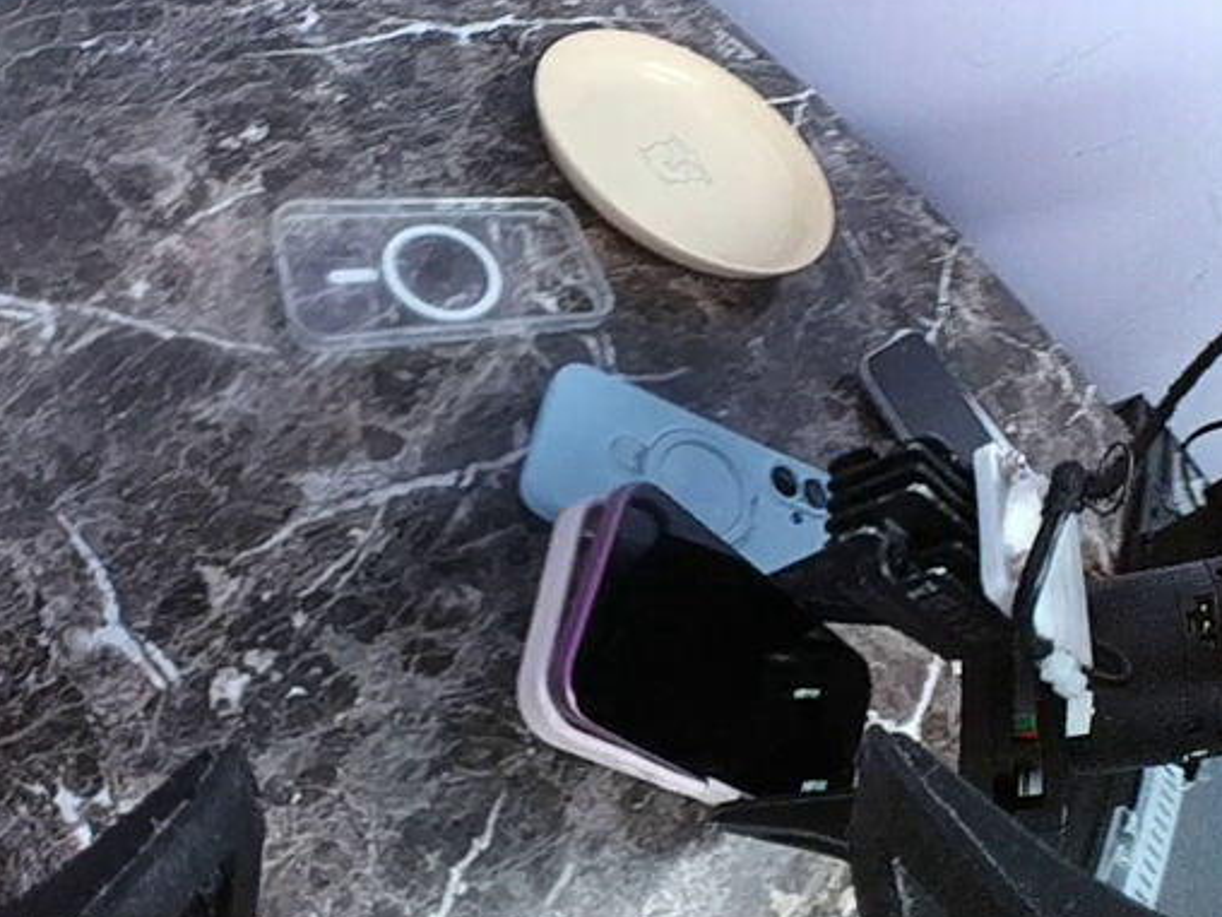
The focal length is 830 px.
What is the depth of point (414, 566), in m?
0.29
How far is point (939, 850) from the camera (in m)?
0.07
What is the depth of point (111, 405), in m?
0.28
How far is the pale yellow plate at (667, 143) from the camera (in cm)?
47.7
